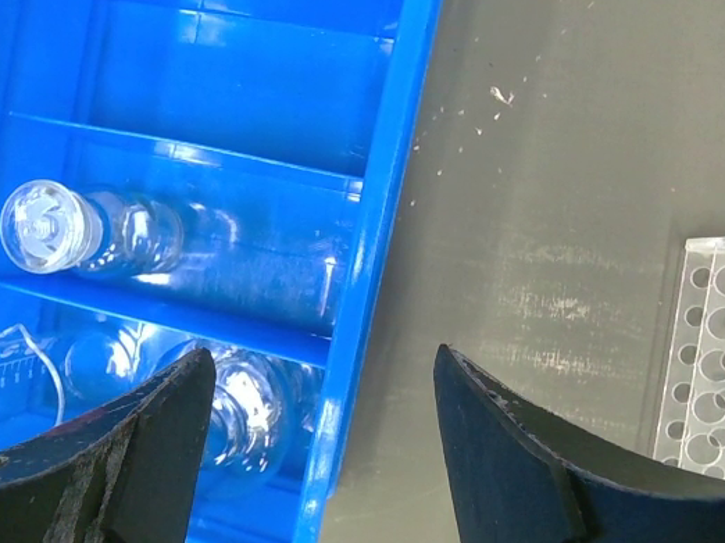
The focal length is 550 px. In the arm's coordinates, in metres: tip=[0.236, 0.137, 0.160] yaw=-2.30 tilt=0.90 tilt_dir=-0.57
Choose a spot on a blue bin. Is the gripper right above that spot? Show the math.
Blue bin: at (243, 79)
Spot straight below the gripper: (358, 339)
Offset right in the image ≈ -0.075 m
Offset up in the image ≈ 0.135 m
Image right, in the arm's axes = (cos(yaw), sin(yaw)) = (cos(-2.30), sin(-2.30)) = (-0.666, -0.746)
Image up, in the arm's axes = (-sin(yaw), cos(yaw)) = (0.746, -0.666)
Move = offset right × image right + offset up × image up = -0.075 × (-0.666, -0.746) + 0.135 × (0.746, -0.666) = (0.151, -0.034) m
New position = tip + move = (0.236, 0.137) + (0.151, -0.034) = (0.387, 0.103) m
Length of the move = √(0.151² + (-0.034)²) = 0.155 m
Lined up (within 0.02 m)? 0.155 ≥ 0.02, so no
